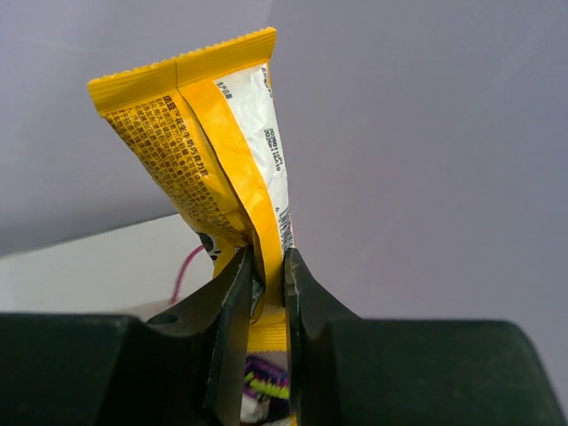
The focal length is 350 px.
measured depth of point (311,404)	0.055 metres
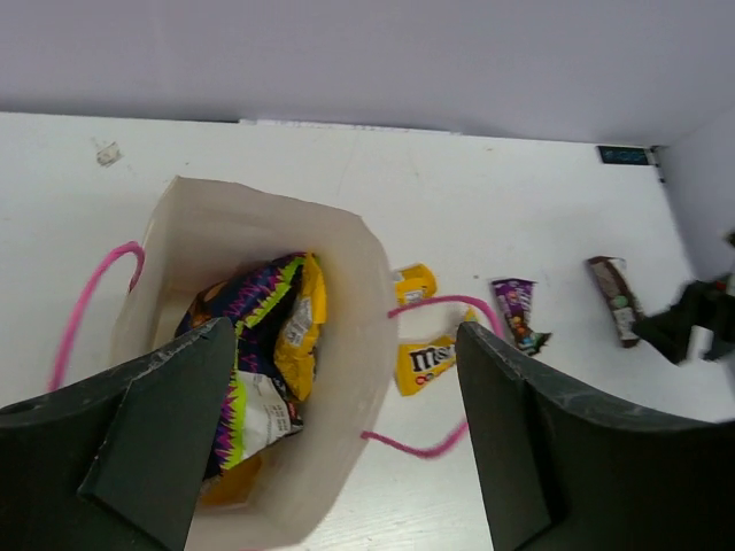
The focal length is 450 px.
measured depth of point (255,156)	0.563 metres
